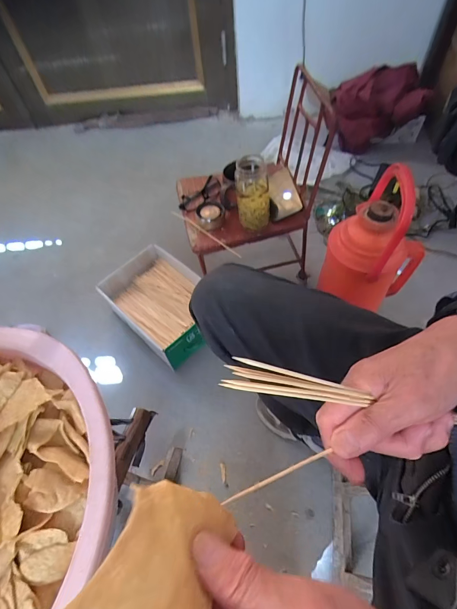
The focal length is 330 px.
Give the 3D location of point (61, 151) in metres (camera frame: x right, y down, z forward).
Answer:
(-0.659, -0.601, 1.296)

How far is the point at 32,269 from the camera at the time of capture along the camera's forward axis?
1.017 metres

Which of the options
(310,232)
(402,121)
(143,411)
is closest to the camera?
(143,411)

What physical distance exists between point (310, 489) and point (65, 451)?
20.55 inches

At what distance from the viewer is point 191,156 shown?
137.8 cm

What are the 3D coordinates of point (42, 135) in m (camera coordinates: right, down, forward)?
(-0.738, -0.671, 1.308)

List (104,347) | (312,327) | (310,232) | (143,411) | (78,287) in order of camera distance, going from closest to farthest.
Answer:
(312,327) → (143,411) → (104,347) → (78,287) → (310,232)

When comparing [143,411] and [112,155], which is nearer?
[143,411]

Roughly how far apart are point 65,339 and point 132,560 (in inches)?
32.17

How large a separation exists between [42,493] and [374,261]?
1.980ft

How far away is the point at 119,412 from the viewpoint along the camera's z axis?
30.33 inches

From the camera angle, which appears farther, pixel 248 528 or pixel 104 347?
pixel 104 347

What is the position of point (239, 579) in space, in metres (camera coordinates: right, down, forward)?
(0.006, 0.138, 0.164)

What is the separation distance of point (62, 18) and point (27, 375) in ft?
4.002

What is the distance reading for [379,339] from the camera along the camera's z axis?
38.5 centimetres

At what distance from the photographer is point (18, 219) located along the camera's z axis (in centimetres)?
109.7

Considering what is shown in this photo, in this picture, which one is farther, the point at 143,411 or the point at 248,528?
the point at 248,528

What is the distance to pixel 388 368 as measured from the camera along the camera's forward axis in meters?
0.235

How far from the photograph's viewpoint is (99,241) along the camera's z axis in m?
1.049

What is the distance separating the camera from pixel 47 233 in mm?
1062

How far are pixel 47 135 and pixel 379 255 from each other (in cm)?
135.9

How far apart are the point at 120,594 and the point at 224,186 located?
28.12 inches

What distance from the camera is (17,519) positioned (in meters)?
0.290
